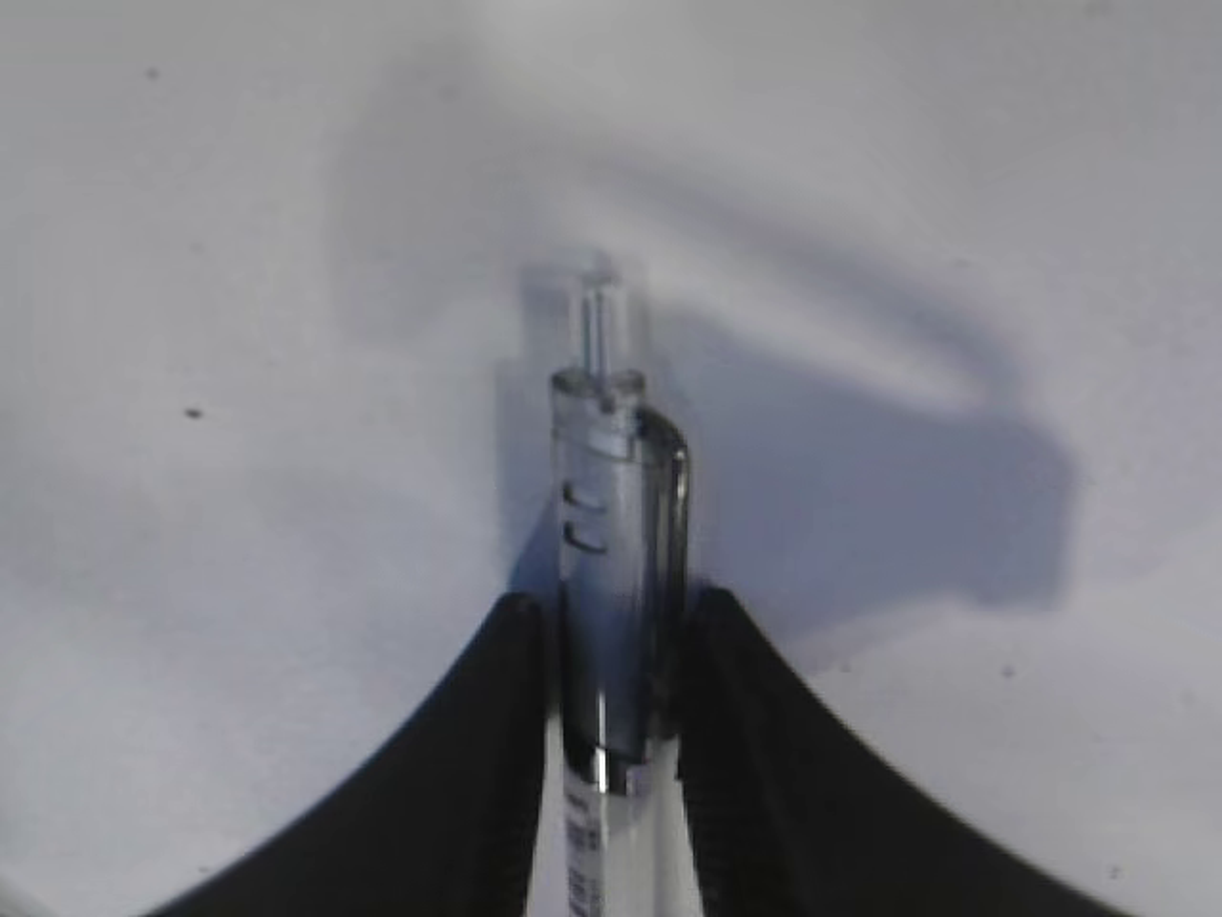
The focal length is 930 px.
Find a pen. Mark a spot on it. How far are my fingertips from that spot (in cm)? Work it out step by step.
Where the fingertips would meet: at (605, 618), depth ≈ 12.1 cm
Pen: at (621, 459), depth ≈ 10.4 cm
Forward = object depth − fingertip depth = 10.4 − 12.1 = -1.7 cm
Right of the fingertips ≈ 0.2 cm
Down from the fingertips ≈ -2.1 cm
Total distance = √(forward² + right² + down²) = √((-1.7)² + 0.2² + (-2.1)²) = 2.7 cm
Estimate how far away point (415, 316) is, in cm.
10.8
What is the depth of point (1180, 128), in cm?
9.7
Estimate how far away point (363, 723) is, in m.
0.126
